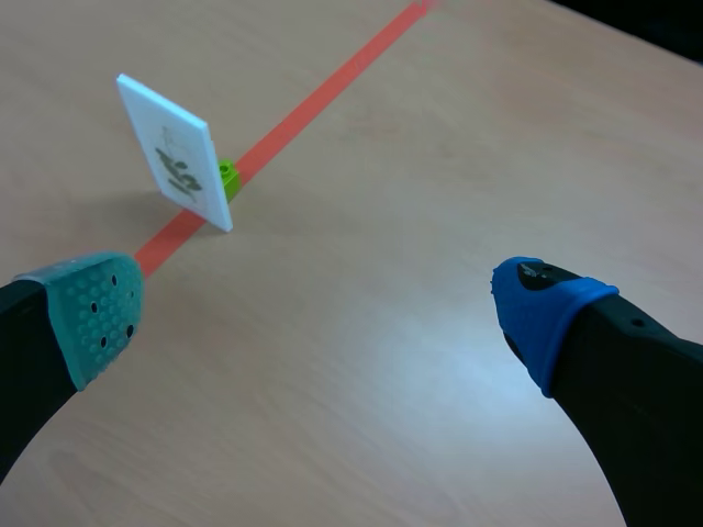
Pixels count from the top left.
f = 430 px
Let me know the depth of the spot at pixel (311, 22). Roughly is fine.
45 cm

Is the spot at pixel (601, 438) or is the spot at pixel (98, 432) the farther one from the camera?
The spot at pixel (98, 432)

Based on this photo, what's the distance between the spot at pixel (311, 22) and the spot at pixel (119, 246)? Roughly is fine.
31 cm

